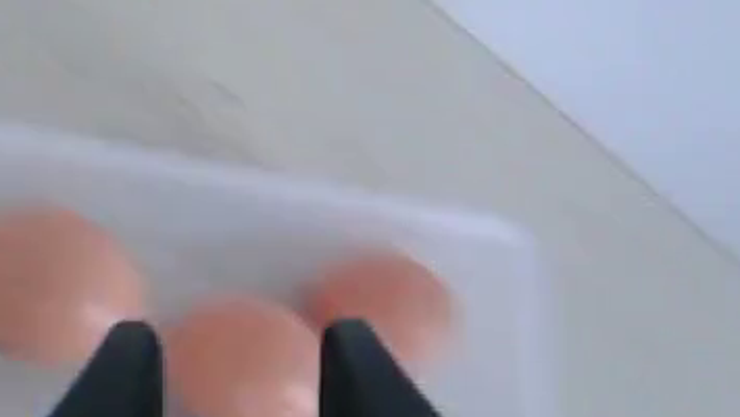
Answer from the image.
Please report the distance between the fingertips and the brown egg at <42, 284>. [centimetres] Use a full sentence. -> The gap between the jaw tips and the brown egg at <42, 284> is about 17.1 cm.
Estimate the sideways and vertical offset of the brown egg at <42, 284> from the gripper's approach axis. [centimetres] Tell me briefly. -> Go 5.6 cm to the left and 6.8 cm down.
